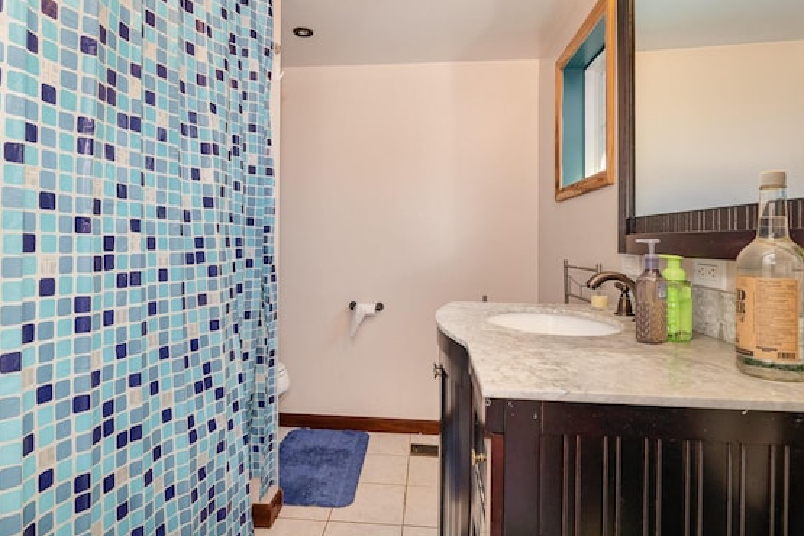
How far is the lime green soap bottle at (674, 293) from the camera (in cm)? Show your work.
Edge pixels: (673, 255), (682, 342)
Real size ≈ 20.6 cm
Apparent size = √((682 − 673)² + (342 − 255)²) = 87 px
Focal length ≈ 410 px
Depth = focal length × real size / apparent size = 410 × 20.6 / 87 = 97.1 cm
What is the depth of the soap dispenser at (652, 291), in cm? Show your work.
Edge pixels: (652, 238), (651, 344)
Real size ≈ 24.5 cm
Apparent size = √((652 − 651)² + (344 − 238)²) = 106 px
Depth = focal length × real size / apparent size = 410 × 24.5 / 106 = 94.8 cm
